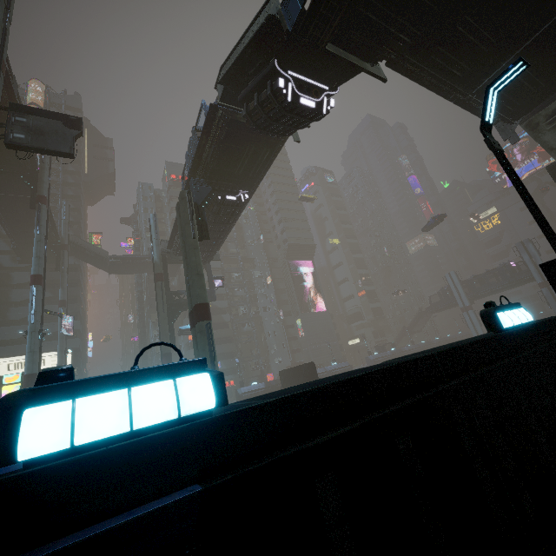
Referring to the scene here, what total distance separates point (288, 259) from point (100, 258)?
1660 inches

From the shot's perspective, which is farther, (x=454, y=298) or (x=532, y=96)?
(x=454, y=298)

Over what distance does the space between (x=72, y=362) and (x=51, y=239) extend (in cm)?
1930

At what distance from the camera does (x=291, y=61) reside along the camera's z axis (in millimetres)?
12586

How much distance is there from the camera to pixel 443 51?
12688 millimetres

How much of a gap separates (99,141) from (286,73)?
239 feet

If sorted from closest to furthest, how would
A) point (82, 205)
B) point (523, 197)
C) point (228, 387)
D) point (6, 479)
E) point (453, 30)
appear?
point (6, 479)
point (523, 197)
point (453, 30)
point (228, 387)
point (82, 205)

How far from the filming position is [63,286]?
39969 mm

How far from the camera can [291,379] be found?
31.8 metres

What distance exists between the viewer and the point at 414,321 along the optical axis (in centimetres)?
7162

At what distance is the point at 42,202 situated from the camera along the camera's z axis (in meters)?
28.6

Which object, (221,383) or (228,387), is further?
(228,387)

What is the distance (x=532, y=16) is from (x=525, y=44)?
5.02 ft

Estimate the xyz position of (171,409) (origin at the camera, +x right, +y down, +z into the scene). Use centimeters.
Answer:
(-70, 87, 184)

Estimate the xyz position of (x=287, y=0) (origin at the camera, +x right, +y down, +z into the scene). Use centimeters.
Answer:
(33, -1011, 1012)

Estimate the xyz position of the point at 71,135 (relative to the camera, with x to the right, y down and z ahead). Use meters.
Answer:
(-13.35, -9.25, 17.98)

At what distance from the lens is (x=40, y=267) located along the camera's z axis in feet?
86.5

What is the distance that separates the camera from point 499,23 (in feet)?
39.7

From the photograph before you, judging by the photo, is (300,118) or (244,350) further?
(244,350)

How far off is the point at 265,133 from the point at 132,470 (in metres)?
17.8

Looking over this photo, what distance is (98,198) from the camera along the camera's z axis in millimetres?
68562

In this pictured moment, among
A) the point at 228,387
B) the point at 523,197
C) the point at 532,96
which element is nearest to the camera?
the point at 523,197

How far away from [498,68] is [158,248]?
3216 centimetres
